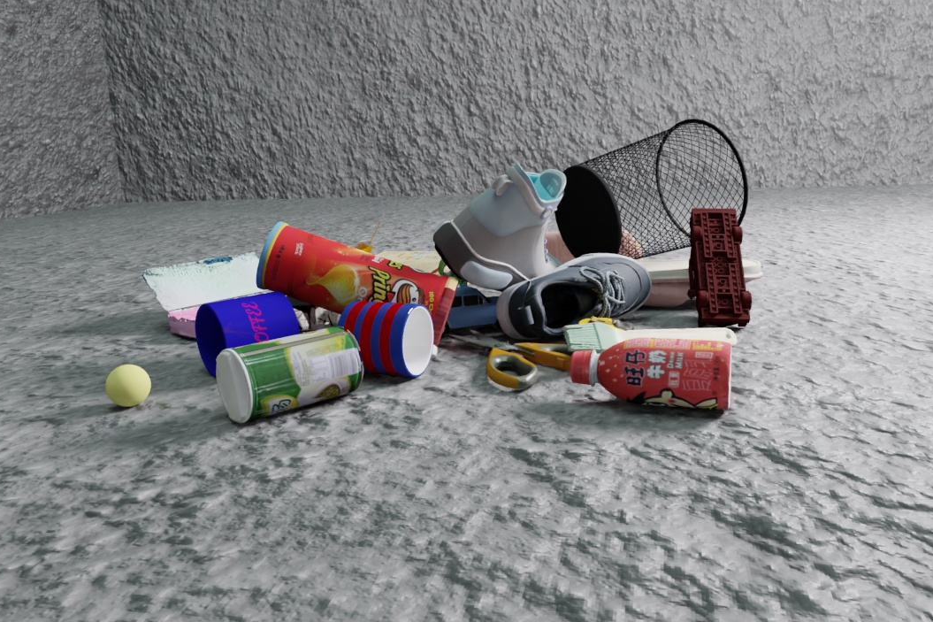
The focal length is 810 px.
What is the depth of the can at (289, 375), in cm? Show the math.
Edges: (217, 388), (361, 358)
Real size across the view: about 13.6 cm
Size in the image = sqrt((361 - 217)^2 + (388 - 358)^2) = 147 px
Distance from the camera = focal length * real size / size in the image = 810 * 13.6 / 147 = 74.9 cm
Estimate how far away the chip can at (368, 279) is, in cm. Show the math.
Edges: (261, 250), (450, 311)
Real size across the view: about 22.5 cm
Size in the image = sqrt((450 - 261)^2 + (311 - 250)^2) = 199 px
Distance from the camera = focal length * real size / size in the image = 810 * 22.5 / 199 = 91.6 cm
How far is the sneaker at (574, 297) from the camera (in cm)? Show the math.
Edges: (497, 321), (646, 270)
Real size across the view: about 18.7 cm
Size in the image = sqrt((646 - 497)^2 + (321 - 270)^2) = 157 px
Distance from the camera = focal length * real size / size in the image = 810 * 18.7 / 157 = 96.5 cm
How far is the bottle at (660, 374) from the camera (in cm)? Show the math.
Edges: (570, 367), (730, 375)
Real size across the view: about 14.2 cm
Size in the image = sqrt((730 - 570)^2 + (375 - 367)^2) = 160 px
Distance from the camera = focal length * real size / size in the image = 810 * 14.2 / 160 = 71.9 cm
